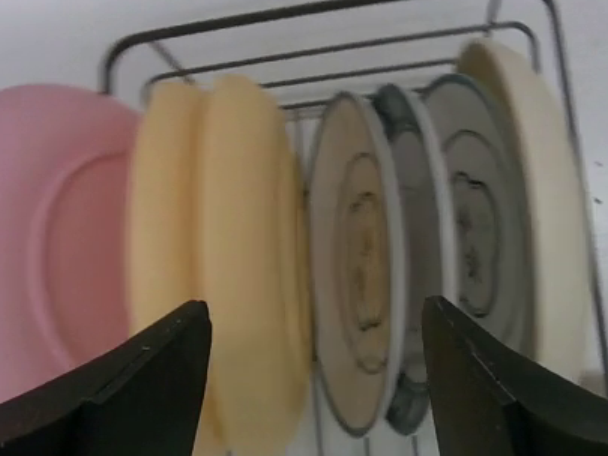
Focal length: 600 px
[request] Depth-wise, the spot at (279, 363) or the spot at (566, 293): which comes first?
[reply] the spot at (566, 293)
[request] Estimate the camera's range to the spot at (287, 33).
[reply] 0.441 m
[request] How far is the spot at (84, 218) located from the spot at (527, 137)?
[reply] 0.189 m
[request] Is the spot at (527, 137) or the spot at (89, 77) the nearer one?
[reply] the spot at (527, 137)
